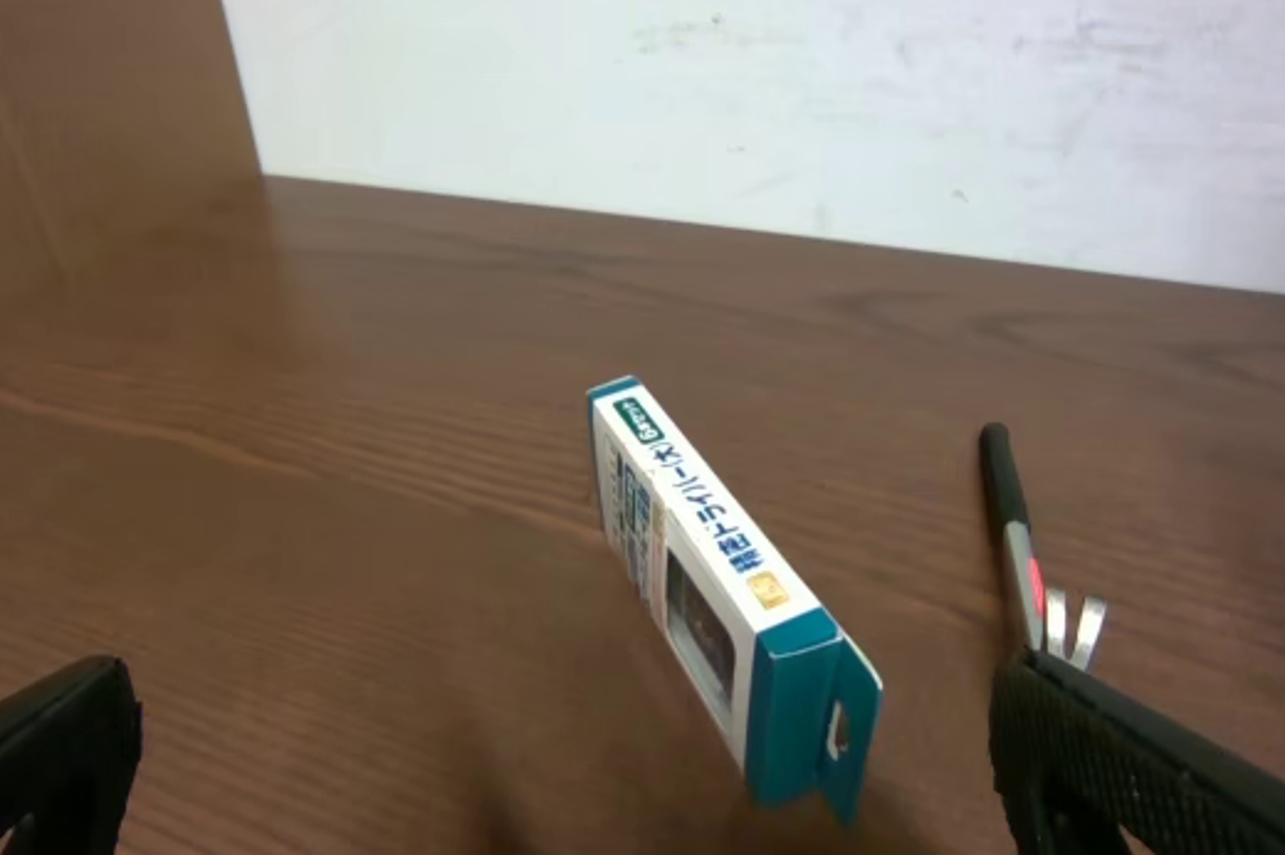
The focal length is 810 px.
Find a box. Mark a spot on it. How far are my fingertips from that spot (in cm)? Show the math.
Where the fingertips would meet: pixel (585, 695), depth ≈ 9.5 cm
Box: pixel (782, 678), depth ≈ 20.8 cm
Ahead = object depth − fingertip depth = 20.8 − 9.5 = 11.3 cm
Right of the fingertips ≈ 5.0 cm
Down from the fingertips ≈ 3.6 cm
Straight-line distance = √(ahead² + right² + down²) = √(11.3² + 5.0² + 3.6²) = 12.9 cm
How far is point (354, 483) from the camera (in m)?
0.377
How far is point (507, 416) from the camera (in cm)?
42.1
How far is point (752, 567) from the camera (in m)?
0.228
